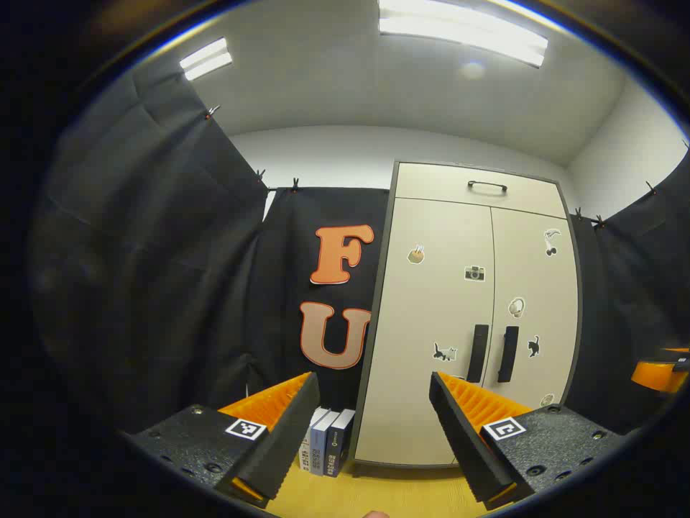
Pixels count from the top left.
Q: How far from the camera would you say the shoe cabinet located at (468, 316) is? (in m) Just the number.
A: 0.435
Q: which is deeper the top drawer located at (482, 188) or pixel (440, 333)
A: top drawer located at (482, 188)
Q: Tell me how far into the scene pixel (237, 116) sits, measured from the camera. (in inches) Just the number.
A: 77.4
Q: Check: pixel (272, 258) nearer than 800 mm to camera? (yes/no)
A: No
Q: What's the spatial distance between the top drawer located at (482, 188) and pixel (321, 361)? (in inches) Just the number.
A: 38.9
